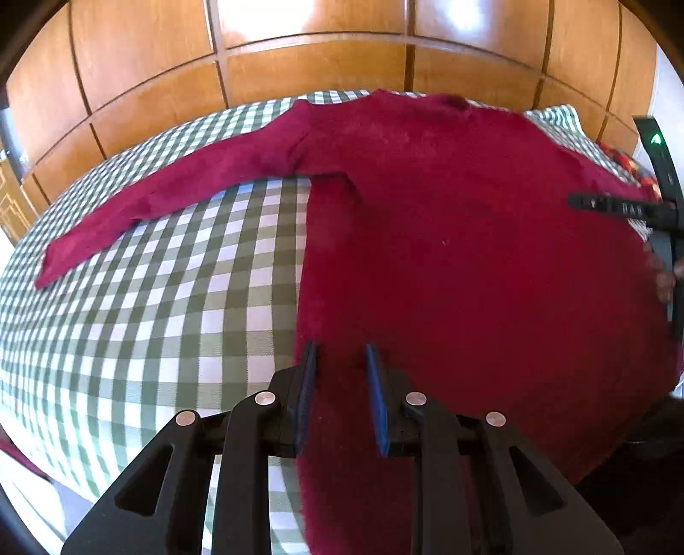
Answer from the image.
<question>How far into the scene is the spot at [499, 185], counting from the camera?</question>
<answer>19.8cm.</answer>
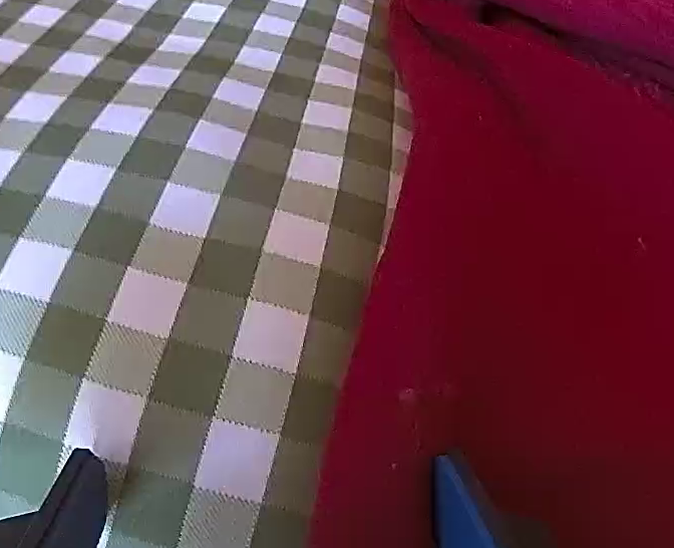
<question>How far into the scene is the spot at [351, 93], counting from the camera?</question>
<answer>21.4cm.</answer>
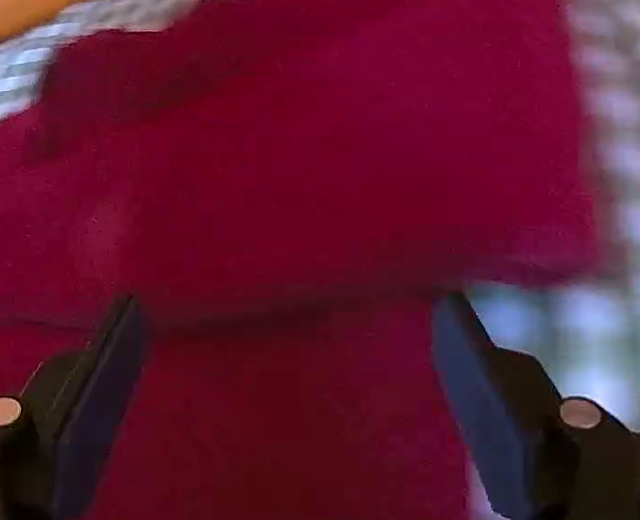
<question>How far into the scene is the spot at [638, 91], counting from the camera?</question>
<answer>22.8cm.</answer>
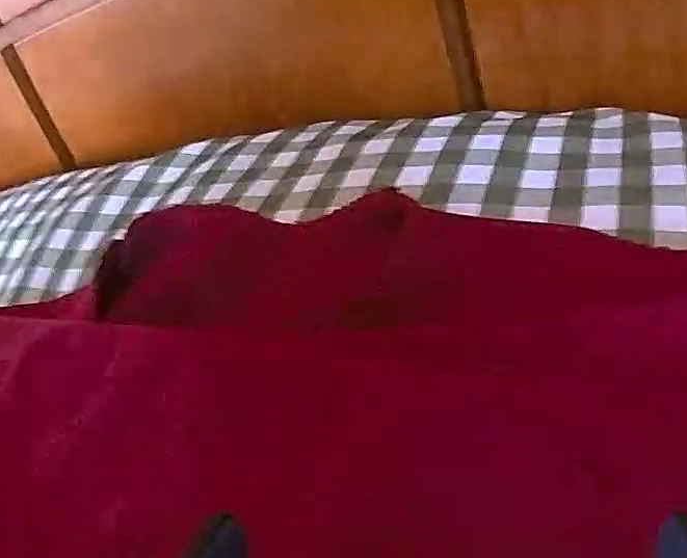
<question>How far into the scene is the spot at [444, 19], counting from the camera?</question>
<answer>36.5cm.</answer>
